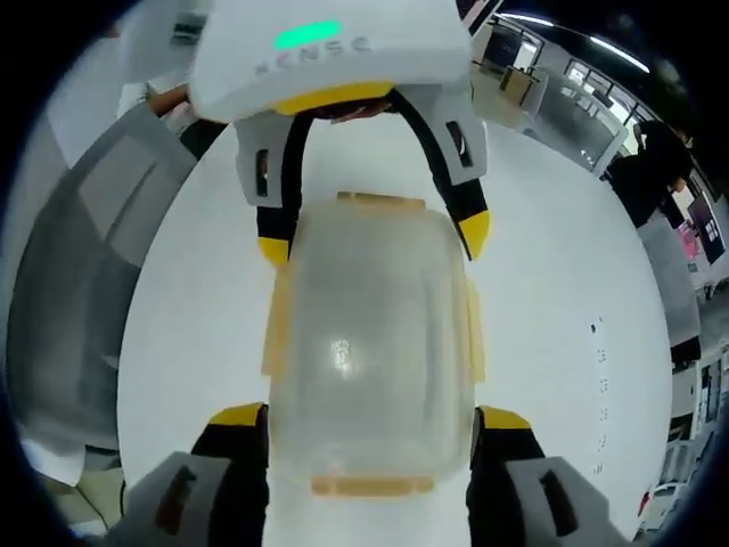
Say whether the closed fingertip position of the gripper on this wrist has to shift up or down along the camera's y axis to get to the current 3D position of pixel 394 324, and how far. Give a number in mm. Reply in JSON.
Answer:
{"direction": "up", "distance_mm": 32}

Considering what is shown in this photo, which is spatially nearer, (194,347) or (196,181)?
(194,347)

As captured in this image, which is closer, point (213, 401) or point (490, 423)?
point (490, 423)

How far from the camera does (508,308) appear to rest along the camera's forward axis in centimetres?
21.7

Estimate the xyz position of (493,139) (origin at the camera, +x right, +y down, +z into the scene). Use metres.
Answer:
(0.262, -0.315, 0.371)

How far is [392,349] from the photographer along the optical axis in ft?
0.529

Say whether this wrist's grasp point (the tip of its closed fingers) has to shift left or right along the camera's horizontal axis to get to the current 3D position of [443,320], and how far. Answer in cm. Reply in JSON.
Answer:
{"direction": "right", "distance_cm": 4.6}

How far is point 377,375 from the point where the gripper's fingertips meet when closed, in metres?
0.026

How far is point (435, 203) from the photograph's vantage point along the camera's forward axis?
0.263 metres

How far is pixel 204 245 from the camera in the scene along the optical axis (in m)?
0.216

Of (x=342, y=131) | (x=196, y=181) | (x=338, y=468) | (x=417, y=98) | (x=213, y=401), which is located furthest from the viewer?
(x=342, y=131)

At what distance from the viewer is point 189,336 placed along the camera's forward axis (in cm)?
17.7

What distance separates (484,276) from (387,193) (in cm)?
14.3

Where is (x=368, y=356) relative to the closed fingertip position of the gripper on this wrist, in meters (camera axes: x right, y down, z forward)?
(-0.010, -0.012, 0.031)

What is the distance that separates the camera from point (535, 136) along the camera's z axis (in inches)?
29.11

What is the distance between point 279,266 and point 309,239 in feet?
0.111

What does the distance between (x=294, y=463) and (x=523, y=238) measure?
0.340 m

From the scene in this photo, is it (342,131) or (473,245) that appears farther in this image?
(342,131)

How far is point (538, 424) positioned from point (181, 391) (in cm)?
34.6

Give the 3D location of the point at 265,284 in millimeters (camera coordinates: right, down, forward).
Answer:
(-92, -7, 205)

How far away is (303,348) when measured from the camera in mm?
159

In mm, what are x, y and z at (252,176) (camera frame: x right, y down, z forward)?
(-61, -61, 106)

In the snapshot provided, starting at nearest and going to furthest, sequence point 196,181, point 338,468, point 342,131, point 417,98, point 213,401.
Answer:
1. point 417,98
2. point 338,468
3. point 213,401
4. point 196,181
5. point 342,131

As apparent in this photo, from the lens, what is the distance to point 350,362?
15.7cm

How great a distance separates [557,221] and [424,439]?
0.381m

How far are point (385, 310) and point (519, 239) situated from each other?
0.218 metres

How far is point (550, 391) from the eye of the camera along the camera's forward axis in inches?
7.22
